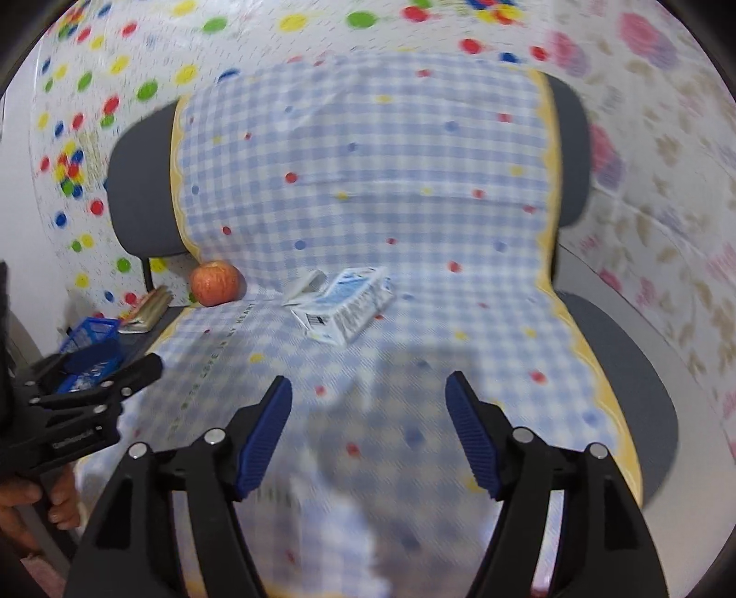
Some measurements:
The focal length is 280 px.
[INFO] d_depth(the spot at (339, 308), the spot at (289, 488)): 0.109 meters.
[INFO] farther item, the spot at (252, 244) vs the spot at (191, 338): The spot at (252, 244).
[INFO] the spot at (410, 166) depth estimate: 0.330 meters.
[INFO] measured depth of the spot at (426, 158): 0.324 meters.
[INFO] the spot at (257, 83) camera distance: 0.279 meters.
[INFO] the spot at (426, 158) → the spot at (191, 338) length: 0.394 meters.
